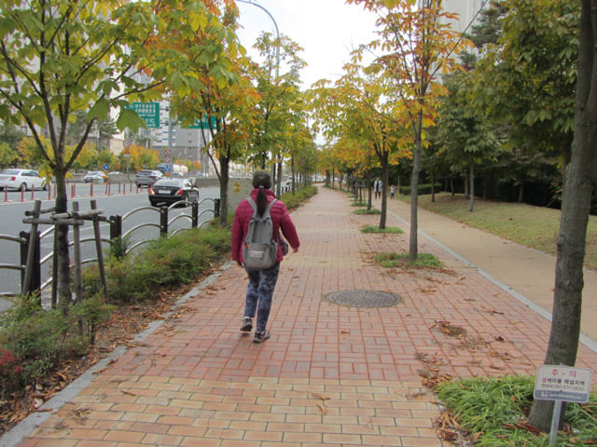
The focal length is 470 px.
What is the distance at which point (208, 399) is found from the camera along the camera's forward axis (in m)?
3.51

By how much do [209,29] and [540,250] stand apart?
390 inches

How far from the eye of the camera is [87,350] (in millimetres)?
4309

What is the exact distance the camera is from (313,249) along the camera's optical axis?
11398mm

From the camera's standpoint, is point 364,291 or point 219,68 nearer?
point 219,68

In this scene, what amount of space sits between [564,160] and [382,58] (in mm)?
5631

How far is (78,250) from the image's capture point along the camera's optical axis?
4.40 metres

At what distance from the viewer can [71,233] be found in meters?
8.82

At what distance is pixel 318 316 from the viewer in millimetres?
5699

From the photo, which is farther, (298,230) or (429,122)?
(298,230)

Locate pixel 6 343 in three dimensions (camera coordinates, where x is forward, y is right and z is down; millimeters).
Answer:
(3570, -2221, 910)

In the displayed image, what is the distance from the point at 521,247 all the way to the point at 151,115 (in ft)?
44.6

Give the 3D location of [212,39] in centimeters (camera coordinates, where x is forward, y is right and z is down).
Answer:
(520, -95, -204)

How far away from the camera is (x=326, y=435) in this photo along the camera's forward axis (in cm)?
305

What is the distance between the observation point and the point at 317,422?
3.20 m

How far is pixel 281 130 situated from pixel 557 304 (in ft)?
37.8

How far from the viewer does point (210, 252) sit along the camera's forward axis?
8.30 metres

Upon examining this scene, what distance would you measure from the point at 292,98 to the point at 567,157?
24.6 feet

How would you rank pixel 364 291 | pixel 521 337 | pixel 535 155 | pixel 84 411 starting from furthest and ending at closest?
pixel 535 155, pixel 364 291, pixel 521 337, pixel 84 411

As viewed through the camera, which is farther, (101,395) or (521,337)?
(521,337)

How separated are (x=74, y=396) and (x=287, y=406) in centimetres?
161

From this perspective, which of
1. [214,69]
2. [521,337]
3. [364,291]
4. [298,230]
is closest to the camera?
[214,69]

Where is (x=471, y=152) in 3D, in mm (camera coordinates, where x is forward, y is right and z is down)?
(21031, 7741, -3192)
